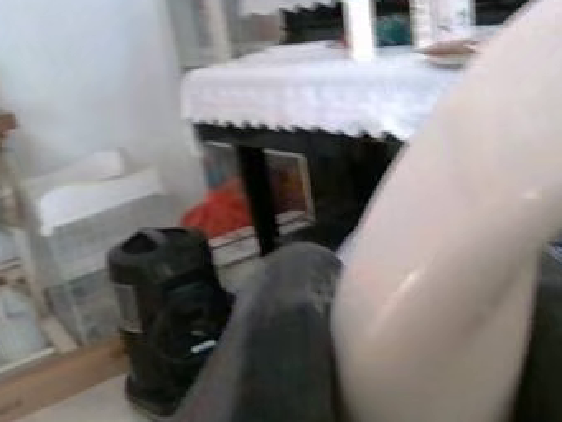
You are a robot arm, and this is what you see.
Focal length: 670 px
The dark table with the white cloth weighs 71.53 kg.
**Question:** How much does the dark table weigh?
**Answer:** The dark table weighs 71.53 kg.

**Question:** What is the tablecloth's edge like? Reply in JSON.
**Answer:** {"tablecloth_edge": "scalloped"}

**Question:** Could you estimate how far the surface at [295, 106] is from the camera? In centimeters, please. No need to be exact. Leave out the unit.
**Answer:** 118

**Question:** The surface at [496, 363]: less than 5 centimeters from camera?
**Answer:** no

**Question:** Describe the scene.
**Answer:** A blurry indoor view shows a large, shiny cream-coloured object in the foreground, next to something dark grey. Behind them are a black appliance-like object on the floor and a dark table with a white cloth. Something red is under the table, and pale see-through containers stand by the wall on the left.

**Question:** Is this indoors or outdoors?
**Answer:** This is indoors, in a room with a pale wall.

**Question:** Do you think the surface at [284, 84] or the point at pixel [470, 361] is closer to the camera?
**Answer:** point at pixel [470, 361]

**Question:** Who's farther from the camera here, the surface at [416, 4] or the surface at [257, 98]?
**Answer:** surface at [257, 98]

